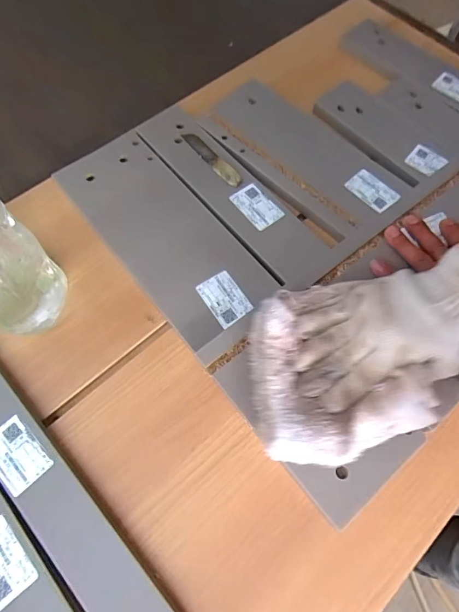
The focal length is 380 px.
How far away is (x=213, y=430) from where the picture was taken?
37.4cm

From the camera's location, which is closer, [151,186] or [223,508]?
[223,508]

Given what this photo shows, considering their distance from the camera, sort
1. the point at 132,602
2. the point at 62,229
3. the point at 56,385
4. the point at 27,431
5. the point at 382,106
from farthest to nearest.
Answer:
1. the point at 382,106
2. the point at 62,229
3. the point at 56,385
4. the point at 27,431
5. the point at 132,602

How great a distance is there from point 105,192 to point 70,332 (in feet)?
0.57

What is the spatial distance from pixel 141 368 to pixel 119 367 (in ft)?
0.08

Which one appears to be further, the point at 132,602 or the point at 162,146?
the point at 162,146

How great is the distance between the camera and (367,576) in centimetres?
33.1

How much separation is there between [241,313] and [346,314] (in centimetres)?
10.8

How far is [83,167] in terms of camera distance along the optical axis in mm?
467

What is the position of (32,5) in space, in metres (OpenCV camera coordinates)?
(-0.389, -0.594, 0.754)

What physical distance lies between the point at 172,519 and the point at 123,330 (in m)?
0.19

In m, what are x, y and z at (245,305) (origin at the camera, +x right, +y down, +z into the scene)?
(0.017, -0.001, 0.410)

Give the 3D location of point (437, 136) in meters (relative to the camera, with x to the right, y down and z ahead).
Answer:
(0.275, -0.224, 0.504)

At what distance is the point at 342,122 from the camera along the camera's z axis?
0.52 metres

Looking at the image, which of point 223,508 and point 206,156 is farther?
point 206,156

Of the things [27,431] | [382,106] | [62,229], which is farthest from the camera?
[382,106]

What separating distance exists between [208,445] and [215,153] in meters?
0.35

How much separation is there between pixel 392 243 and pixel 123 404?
0.33 meters

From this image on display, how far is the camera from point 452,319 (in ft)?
1.01

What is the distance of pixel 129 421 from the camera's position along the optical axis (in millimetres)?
374

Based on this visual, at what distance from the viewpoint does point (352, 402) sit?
0.34m

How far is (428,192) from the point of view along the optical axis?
46.2 cm

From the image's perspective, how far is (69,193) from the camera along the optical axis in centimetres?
45.7
